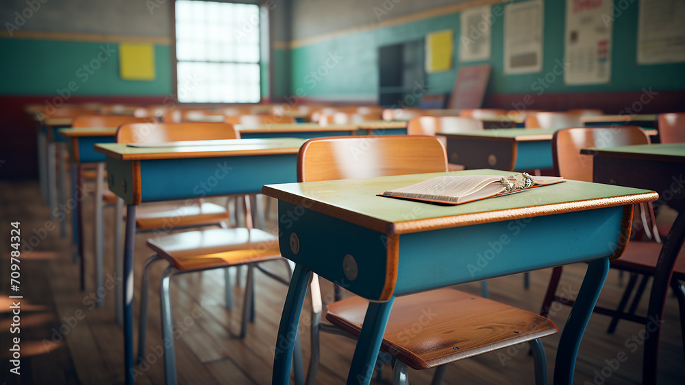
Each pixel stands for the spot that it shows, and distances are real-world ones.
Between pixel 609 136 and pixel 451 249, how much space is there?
4.53ft

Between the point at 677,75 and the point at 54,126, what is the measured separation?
16.2 ft

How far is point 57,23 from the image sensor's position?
8898 millimetres

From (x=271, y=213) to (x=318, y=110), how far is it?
2.47 metres

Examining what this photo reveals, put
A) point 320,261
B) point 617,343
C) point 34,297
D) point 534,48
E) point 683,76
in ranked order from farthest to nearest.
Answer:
point 534,48 > point 683,76 > point 34,297 > point 617,343 > point 320,261

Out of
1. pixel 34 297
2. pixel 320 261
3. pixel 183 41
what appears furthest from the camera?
pixel 183 41

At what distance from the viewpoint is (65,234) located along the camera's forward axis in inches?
164

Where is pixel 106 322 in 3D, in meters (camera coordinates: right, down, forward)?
(-1.00, 0.55, 2.44)

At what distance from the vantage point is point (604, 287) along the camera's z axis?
2.75m

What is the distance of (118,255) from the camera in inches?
97.3

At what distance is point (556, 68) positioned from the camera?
19.5ft

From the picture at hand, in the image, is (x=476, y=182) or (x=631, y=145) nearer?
(x=476, y=182)

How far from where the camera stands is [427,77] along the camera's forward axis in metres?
7.70

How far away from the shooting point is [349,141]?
4.50 ft

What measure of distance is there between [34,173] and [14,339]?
260 inches

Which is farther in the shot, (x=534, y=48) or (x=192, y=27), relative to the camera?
(x=192, y=27)

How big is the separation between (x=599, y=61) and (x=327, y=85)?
5.46m

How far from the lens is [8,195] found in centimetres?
620

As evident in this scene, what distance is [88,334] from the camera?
90.2 inches

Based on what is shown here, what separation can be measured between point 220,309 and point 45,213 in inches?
126

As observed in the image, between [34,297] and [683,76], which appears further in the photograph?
[683,76]

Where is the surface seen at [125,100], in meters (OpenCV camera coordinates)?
(-3.56, -1.50, 9.44)

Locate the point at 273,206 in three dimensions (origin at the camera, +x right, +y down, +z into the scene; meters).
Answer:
(-0.58, 0.12, 4.90)
